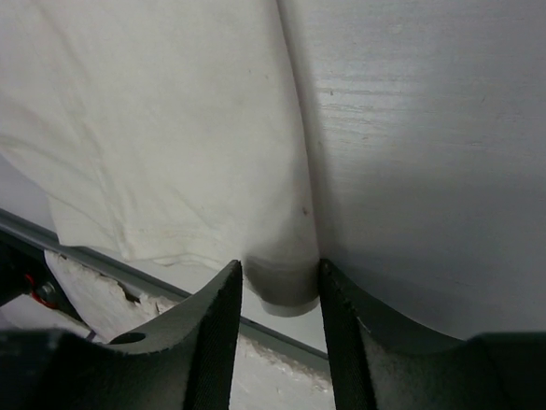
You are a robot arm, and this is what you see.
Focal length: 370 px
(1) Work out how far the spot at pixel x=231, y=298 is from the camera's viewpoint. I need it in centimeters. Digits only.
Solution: 11.5
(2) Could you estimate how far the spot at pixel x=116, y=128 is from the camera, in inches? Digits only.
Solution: 7.2
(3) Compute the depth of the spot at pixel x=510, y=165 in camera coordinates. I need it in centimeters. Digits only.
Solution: 9.1
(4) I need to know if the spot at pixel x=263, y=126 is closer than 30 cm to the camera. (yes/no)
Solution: Yes.
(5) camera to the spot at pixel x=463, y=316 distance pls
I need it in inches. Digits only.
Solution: 4.7
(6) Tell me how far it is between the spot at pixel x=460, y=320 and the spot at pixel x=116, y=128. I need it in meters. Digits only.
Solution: 0.171
